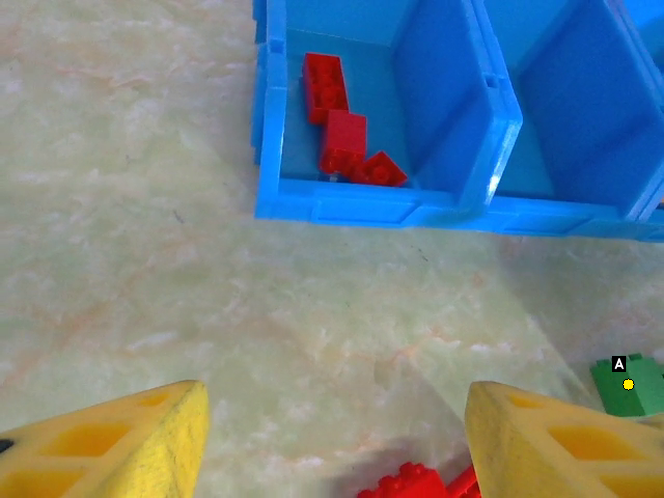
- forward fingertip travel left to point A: 6 inches
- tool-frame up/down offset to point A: 6 inches down
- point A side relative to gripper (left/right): Right
